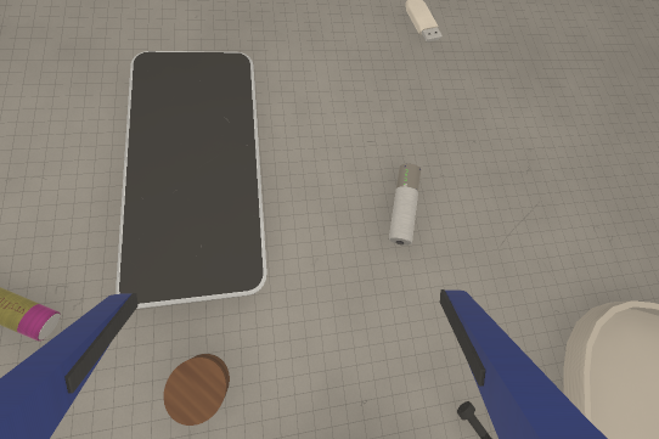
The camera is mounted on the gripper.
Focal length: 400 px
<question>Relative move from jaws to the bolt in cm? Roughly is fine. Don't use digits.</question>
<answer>Right nine centimetres, down thirteen centimetres and forward seven centimetres.</answer>
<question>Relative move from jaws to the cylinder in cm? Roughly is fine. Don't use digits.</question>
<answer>Left five centimetres, down eight centimetres and forward five centimetres.</answer>
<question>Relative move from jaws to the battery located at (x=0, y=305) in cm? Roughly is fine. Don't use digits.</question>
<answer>Left fourteen centimetres, down five centimetres and forward seven centimetres.</answer>
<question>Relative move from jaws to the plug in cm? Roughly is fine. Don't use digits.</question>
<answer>Right nine centimetres, up nine centimetres and forward twenty-three centimetres.</answer>
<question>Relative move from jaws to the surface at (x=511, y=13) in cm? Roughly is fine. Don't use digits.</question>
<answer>Right seventeen centimetres, up ten centimetres and forward twenty-seven centimetres.</answer>
